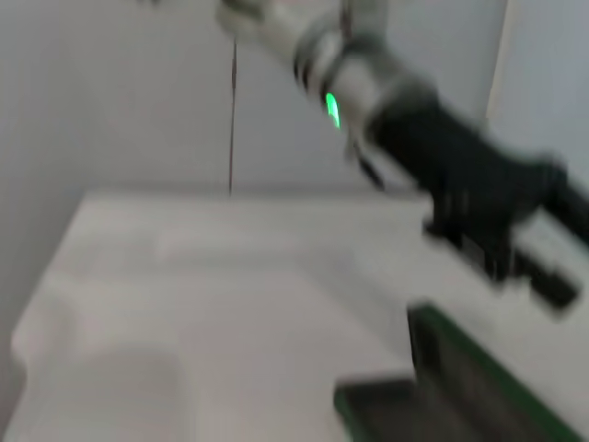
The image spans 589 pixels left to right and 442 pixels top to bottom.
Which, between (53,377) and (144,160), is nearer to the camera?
(53,377)

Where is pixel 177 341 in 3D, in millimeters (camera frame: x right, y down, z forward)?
(-100, 96, 452)

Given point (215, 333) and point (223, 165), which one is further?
point (223, 165)

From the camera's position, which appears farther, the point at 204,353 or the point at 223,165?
the point at 223,165

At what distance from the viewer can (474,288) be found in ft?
1.90

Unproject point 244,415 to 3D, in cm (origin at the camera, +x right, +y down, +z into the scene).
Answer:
(-3.8, 13.0, 37.7)

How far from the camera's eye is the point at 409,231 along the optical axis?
2.344 ft

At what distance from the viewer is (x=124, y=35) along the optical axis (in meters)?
0.63

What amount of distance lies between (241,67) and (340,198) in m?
0.22

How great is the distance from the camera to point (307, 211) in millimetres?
763

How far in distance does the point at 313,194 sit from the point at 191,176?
16.6 cm

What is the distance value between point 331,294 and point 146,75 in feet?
1.10

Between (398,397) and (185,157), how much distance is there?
43.2cm

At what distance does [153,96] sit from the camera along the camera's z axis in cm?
66.5

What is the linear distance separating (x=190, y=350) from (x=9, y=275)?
0.39m

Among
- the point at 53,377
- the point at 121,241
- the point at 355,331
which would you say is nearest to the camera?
the point at 53,377

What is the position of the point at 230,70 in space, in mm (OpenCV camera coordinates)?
(-84, -183, 673)

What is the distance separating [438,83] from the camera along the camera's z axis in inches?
29.18

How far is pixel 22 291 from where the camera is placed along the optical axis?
28.49 inches

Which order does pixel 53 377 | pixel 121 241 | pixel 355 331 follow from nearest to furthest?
pixel 53 377, pixel 355 331, pixel 121 241

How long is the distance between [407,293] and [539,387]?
0.541 feet

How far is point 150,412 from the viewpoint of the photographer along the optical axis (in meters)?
0.37

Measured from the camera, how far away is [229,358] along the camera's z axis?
436 mm
